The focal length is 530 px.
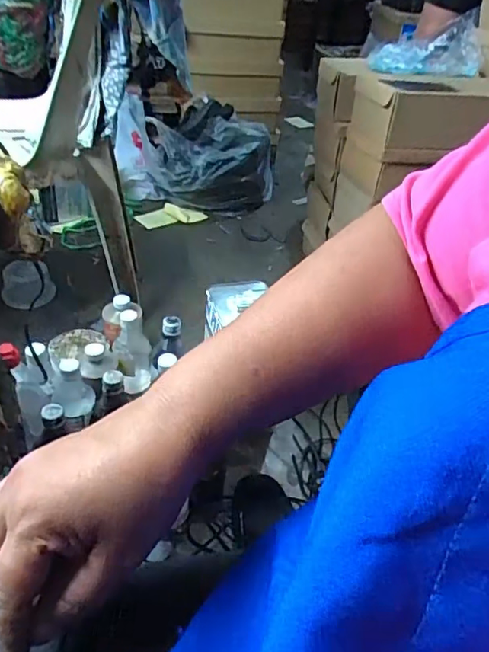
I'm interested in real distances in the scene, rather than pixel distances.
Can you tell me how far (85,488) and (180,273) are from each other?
3.896ft

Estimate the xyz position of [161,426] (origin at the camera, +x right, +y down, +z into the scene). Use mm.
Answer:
(-40, 48, 258)

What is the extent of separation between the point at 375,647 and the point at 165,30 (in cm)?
86.6

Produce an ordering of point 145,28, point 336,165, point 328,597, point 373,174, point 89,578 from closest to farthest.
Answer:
point 328,597, point 89,578, point 145,28, point 373,174, point 336,165

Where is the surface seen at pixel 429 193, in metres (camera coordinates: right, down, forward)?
(0.101, -0.072, 0.289)

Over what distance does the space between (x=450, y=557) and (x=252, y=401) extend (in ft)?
0.480

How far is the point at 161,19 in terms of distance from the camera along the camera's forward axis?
30.73 inches

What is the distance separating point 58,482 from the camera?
237 millimetres

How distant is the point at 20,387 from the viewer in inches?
31.62

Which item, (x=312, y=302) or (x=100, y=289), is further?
(x=100, y=289)

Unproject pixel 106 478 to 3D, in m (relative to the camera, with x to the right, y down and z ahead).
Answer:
(-0.062, 0.069, 0.241)

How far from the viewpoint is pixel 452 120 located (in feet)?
3.248

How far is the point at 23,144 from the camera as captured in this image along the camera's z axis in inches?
38.12

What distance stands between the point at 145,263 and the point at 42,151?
1.790 feet

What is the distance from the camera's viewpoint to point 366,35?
249.4 cm

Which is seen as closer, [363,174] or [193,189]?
[363,174]

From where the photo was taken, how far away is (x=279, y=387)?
0.915 feet

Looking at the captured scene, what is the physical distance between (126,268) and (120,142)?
0.636 metres

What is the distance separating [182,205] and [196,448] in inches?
54.14

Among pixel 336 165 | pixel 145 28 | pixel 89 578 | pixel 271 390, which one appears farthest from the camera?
pixel 336 165

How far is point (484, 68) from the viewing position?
3.732 ft

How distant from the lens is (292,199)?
170.7 cm

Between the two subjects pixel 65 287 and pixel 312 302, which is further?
pixel 65 287
